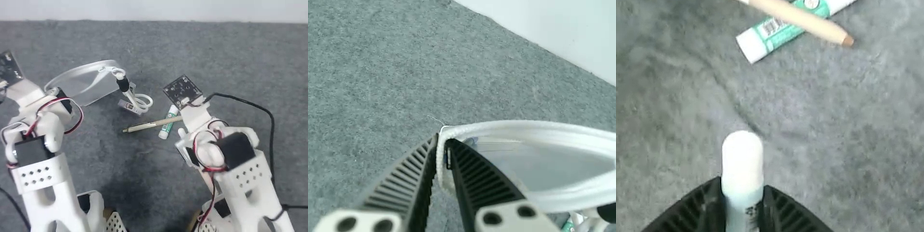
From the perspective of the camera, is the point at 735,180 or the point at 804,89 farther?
the point at 804,89

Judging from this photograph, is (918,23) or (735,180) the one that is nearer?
(735,180)

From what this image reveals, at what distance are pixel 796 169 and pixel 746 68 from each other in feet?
0.252

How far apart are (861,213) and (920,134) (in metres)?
0.068

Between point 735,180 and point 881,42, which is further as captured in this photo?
point 881,42

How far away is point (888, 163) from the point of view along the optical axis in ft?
0.854

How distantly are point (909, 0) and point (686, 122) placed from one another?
171 mm

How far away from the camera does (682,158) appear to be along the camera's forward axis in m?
0.255

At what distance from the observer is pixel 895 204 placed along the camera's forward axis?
260mm

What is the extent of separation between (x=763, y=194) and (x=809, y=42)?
154 millimetres

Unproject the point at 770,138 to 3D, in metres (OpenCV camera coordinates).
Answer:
(0.000, 0.015, 0.257)

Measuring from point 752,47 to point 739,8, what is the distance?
0.109 ft

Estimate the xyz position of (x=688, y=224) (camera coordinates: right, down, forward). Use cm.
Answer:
(-2.3, 3.1, 10.6)

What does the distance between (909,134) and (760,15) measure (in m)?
0.130

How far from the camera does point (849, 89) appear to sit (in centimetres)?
25.9

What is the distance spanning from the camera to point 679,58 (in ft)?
0.835

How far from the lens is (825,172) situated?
259 mm

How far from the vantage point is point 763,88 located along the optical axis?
257 millimetres

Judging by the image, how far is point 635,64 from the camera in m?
0.253

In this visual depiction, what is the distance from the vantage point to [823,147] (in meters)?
0.259

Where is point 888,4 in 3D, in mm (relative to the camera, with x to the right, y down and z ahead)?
(80, -75, 260)
